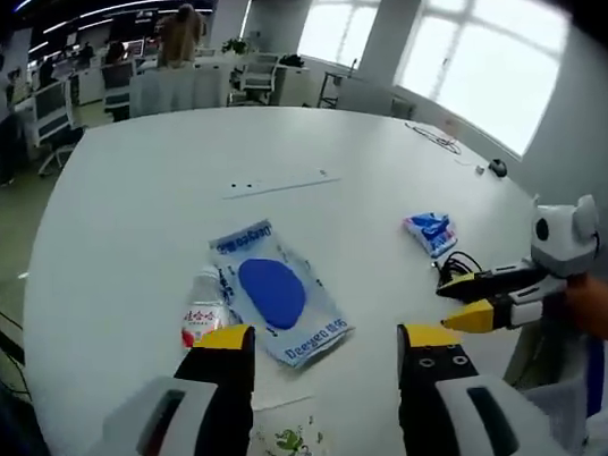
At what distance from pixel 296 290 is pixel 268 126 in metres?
0.646

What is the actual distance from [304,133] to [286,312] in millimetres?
665

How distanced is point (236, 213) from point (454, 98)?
8.541 ft

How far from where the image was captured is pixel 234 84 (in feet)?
9.302

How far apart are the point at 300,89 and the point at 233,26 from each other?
3.333 metres

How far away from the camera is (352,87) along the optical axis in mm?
1500

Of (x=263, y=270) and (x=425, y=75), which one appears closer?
(x=263, y=270)

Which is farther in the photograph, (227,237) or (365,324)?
(227,237)

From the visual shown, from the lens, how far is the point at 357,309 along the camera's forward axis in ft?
1.066

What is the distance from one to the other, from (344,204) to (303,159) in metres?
0.202

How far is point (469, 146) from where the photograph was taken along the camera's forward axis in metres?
1.884

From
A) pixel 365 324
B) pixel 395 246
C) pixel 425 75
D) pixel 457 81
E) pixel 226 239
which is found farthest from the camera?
pixel 425 75

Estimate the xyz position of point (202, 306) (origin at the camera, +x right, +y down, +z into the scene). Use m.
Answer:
(-0.108, 0.083, 0.227)

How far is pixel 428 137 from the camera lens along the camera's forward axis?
1274mm

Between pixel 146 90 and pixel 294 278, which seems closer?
pixel 294 278

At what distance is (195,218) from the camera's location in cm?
39.2

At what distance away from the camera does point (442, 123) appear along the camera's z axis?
2.066 m

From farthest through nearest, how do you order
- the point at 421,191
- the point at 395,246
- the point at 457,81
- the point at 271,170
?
the point at 457,81 > the point at 421,191 > the point at 271,170 > the point at 395,246

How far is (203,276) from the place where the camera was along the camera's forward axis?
0.268 m

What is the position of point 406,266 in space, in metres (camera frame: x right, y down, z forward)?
(0.187, 0.071, 0.406)

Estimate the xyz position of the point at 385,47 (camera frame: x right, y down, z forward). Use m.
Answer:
(0.973, -2.310, 2.267)

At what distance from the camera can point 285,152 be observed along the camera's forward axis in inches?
25.27

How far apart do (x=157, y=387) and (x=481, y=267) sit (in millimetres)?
611
